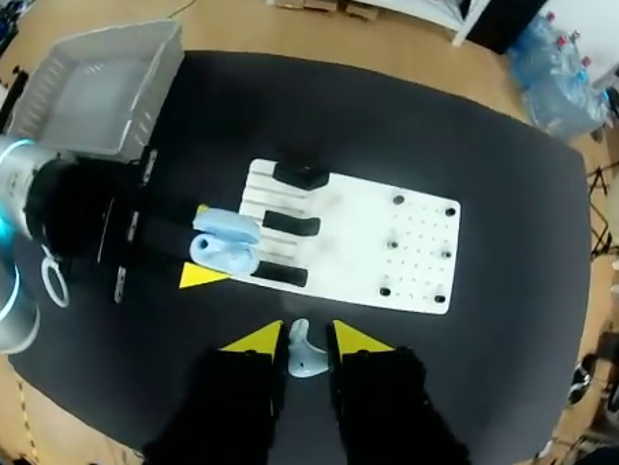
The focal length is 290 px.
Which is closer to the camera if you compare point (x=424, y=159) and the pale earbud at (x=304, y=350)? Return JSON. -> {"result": "pale earbud at (x=304, y=350)"}
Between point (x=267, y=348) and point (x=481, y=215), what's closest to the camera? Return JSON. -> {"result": "point (x=267, y=348)"}
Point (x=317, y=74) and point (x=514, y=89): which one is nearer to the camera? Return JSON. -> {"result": "point (x=317, y=74)"}
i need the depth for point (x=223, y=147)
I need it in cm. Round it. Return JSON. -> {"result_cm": 37}
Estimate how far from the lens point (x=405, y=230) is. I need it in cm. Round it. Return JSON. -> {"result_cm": 36}
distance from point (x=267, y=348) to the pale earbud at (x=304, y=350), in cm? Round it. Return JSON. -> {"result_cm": 2}
